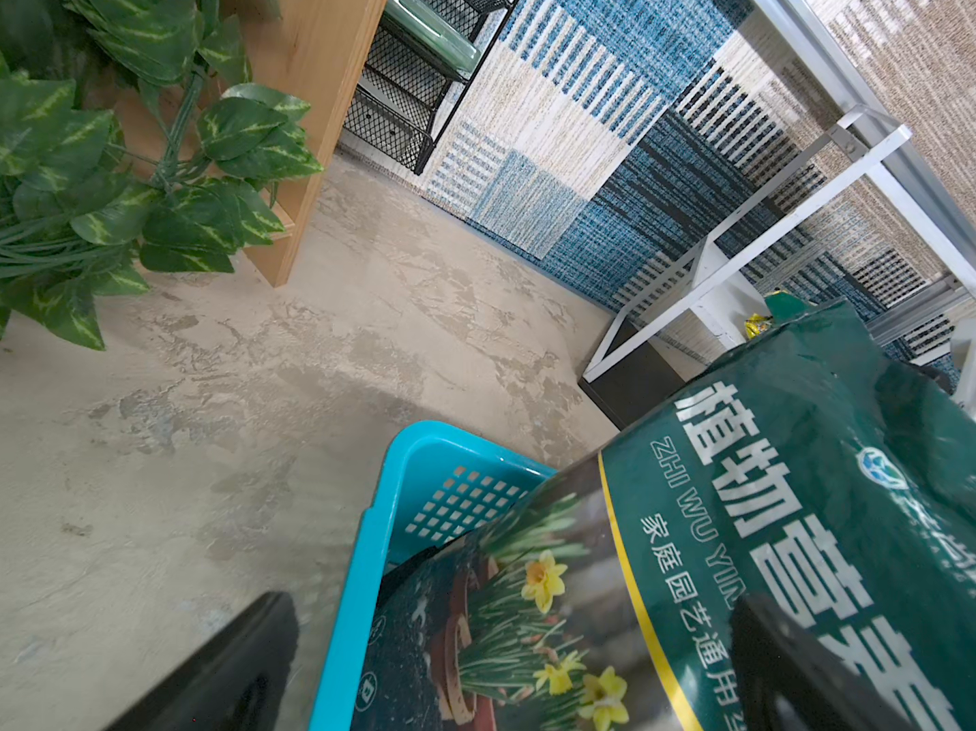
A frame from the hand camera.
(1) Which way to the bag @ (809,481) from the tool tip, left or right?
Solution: Easy: right.
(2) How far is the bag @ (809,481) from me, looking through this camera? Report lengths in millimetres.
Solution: The depth is 181mm.
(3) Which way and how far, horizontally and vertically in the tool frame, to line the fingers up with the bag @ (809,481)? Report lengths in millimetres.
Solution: Move the gripper 115mm to the right and 36mm down.
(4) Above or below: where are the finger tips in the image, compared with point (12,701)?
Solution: The finger tips appear above point (12,701) in the image.
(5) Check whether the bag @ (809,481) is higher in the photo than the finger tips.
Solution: Yes.
